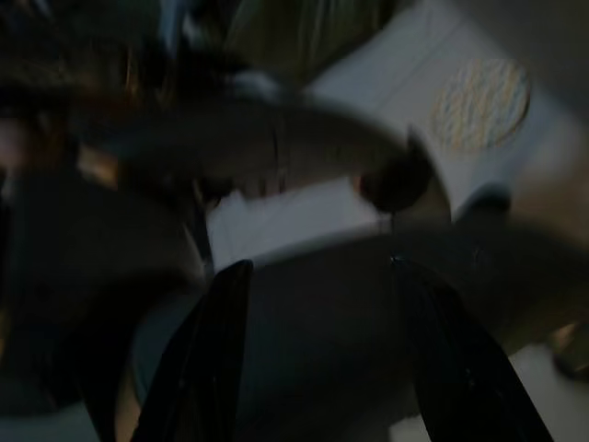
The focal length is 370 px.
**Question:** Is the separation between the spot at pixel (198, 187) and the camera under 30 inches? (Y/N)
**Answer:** Y

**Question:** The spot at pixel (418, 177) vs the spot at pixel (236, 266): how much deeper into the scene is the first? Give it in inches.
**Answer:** Close to 13.6 inches.

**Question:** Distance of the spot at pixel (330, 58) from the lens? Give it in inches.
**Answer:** Its depth is about 34.2 inches.

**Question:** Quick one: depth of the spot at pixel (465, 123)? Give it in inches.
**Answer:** Somewhere near 27.3 inches.

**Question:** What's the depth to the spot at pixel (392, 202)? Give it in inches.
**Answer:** 18.2 inches, roughly.

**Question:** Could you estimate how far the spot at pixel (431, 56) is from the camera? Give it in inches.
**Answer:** It's 30.2 inches away.

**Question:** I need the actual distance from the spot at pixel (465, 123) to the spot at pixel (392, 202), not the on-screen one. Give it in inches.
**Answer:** Somewhere around 13.5 inches.

